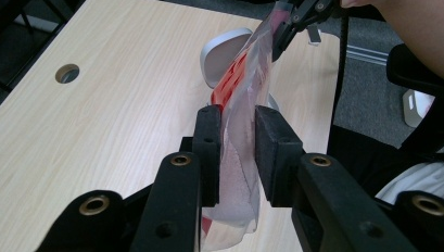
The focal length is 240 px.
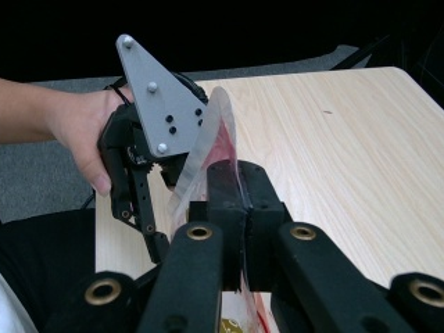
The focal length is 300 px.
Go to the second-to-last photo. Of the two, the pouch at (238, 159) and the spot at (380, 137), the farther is the spot at (380, 137).
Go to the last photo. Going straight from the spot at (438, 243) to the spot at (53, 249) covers 50.4 centimetres.
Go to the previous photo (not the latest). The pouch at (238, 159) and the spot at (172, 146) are 30.5 centimetres apart.
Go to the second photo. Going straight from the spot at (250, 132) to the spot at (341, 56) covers 137.8 centimetres.
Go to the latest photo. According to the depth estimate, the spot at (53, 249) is 40.4 centimetres from the camera.
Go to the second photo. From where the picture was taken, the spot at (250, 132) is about 47.3 centimetres away.
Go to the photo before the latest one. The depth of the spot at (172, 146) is 39.9 centimetres.
